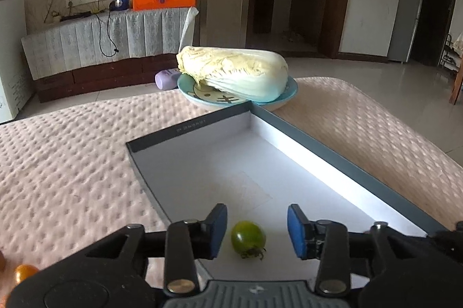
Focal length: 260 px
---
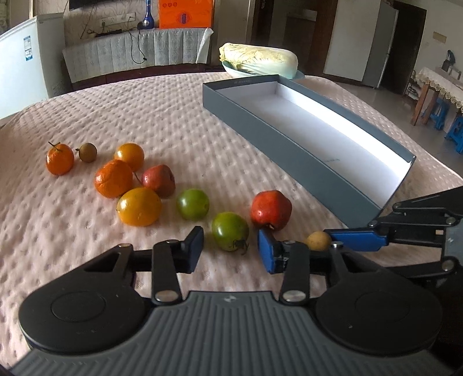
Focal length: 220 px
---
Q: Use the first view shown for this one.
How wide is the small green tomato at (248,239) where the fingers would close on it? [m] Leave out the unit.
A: 0.03
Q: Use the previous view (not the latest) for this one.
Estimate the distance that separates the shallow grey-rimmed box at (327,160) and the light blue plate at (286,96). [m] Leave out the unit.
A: 0.17
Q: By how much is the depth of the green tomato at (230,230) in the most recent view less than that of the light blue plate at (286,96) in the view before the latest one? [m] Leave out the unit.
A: 0.25
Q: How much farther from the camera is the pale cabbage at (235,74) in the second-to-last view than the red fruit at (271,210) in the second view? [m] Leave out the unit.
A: 0.22
